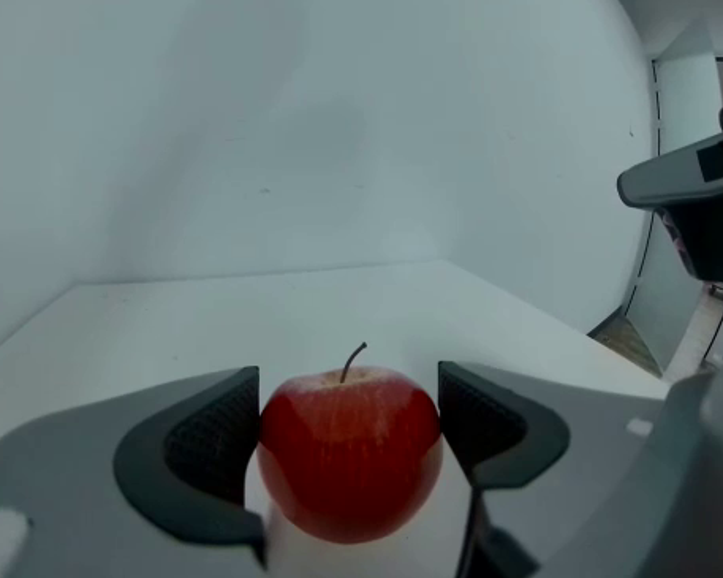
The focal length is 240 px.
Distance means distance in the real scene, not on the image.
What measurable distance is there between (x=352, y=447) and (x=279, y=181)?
15.99 inches

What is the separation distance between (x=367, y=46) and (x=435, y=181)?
0.30 metres

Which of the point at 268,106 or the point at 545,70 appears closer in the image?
the point at 268,106

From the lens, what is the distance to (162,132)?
0.27 meters

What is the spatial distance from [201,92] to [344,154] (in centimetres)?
26.9

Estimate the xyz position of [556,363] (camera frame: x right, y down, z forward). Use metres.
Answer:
(0.230, 0.095, 0.238)

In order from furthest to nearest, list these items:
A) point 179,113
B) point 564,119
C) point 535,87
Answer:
point 564,119
point 535,87
point 179,113

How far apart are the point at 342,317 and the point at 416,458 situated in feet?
0.84

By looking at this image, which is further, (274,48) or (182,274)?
(182,274)

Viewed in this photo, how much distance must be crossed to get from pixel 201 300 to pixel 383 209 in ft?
1.18

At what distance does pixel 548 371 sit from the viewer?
0.23 m

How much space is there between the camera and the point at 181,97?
0.831 ft

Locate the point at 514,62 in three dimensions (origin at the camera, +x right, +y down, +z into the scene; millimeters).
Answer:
(412, -578, 394)

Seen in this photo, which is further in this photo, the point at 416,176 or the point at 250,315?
the point at 416,176

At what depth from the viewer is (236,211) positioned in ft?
1.20

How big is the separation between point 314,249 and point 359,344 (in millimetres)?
233

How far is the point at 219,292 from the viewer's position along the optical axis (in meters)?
0.35

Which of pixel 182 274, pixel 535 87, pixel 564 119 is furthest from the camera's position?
pixel 564 119

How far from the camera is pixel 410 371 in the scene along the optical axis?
24.1 centimetres

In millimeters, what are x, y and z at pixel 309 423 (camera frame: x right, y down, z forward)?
(-16, 41, 69)

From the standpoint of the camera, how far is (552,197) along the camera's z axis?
2.047ft

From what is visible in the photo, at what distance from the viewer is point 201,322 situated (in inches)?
10.87

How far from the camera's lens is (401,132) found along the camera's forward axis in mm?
398
